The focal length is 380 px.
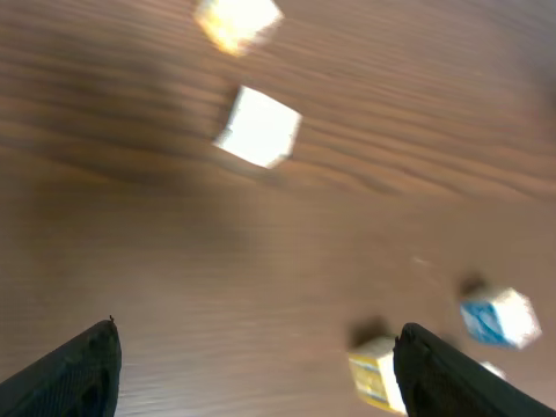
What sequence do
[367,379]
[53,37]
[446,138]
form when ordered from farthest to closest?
[446,138] > [367,379] > [53,37]

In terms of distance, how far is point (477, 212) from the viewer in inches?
13.30

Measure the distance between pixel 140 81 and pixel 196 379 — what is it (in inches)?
6.87

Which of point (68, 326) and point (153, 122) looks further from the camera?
point (153, 122)

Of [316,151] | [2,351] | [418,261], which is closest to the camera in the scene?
[2,351]

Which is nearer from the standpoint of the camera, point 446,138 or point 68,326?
point 68,326

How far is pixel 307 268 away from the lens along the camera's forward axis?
0.247m

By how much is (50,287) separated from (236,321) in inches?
3.92

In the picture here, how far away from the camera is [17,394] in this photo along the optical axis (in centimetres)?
5.7

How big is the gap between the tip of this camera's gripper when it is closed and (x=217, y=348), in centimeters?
12.5

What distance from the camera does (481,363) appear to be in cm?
29.9

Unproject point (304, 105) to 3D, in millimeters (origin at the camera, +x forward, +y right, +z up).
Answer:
(276, 19, 75)

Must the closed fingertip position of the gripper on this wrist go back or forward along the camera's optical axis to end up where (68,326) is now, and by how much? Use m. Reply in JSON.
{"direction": "forward", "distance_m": 0.083}

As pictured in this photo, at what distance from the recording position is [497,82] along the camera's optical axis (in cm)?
40.0

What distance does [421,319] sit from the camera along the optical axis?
0.280 m

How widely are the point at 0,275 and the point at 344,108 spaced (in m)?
0.246

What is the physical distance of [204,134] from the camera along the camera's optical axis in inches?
9.22

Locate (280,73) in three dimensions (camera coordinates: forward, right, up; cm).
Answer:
(27.3, 0.2, 9.8)

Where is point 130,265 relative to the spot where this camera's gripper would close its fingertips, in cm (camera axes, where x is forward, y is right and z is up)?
(10.2, -7.3, 0.3)

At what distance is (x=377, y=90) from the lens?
31.4cm

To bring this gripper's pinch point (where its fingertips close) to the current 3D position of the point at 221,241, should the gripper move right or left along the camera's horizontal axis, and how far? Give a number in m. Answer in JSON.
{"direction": "left", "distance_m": 0.028}

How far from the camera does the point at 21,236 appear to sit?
17.7 cm

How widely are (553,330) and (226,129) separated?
1.118 feet

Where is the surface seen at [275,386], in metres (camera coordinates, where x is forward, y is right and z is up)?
(0.219, -0.002, -0.104)

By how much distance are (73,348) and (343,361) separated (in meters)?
0.201

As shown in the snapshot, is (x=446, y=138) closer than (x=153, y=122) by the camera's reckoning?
No
